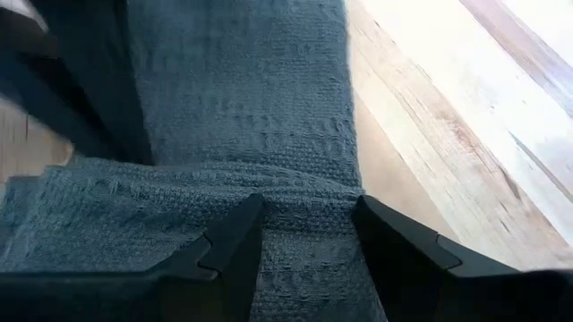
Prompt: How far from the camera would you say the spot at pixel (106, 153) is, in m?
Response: 0.105 m

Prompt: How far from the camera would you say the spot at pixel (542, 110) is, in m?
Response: 0.145 m

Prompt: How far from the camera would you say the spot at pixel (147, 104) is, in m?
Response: 0.122 m

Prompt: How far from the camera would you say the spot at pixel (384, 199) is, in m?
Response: 0.120 m

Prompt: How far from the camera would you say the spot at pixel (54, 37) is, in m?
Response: 0.085 m

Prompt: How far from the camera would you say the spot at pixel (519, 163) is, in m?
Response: 0.133 m

